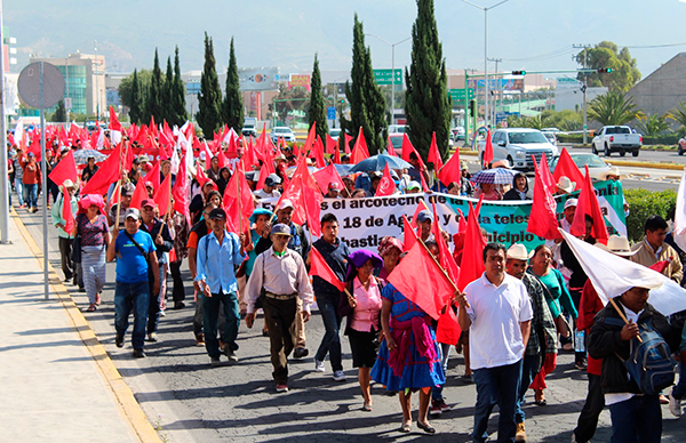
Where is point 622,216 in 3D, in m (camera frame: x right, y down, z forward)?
(3.52, -0.06, 10.85)

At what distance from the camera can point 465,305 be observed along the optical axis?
19.9ft

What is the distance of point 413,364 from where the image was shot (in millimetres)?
6668

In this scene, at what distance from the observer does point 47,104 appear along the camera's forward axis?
11844 millimetres

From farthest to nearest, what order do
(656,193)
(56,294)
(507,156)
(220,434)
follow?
(507,156) > (656,193) > (56,294) > (220,434)

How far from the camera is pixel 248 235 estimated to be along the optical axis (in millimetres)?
10672

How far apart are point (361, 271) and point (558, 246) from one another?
2.83 meters

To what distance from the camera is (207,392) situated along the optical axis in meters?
8.08

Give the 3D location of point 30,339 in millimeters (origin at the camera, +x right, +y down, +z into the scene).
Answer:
(-3567, 1350, 9836)

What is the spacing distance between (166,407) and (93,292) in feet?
14.5

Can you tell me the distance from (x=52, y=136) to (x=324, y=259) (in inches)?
1209

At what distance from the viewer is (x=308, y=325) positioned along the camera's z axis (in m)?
10.9

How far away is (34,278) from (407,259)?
30.1ft

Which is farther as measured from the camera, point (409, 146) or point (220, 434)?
point (409, 146)

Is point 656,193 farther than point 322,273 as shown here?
Yes

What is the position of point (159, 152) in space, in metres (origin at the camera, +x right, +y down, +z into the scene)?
(-4.72, -1.78, 22.16)

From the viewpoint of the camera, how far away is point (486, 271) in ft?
20.2

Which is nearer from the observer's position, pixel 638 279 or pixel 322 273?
pixel 638 279

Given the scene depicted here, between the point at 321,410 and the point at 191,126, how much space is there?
16.7 m

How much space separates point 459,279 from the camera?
23.4 feet

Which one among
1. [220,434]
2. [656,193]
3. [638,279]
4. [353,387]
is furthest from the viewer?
[656,193]

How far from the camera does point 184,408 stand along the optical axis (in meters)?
7.58

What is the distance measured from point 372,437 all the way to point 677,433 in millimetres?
2384
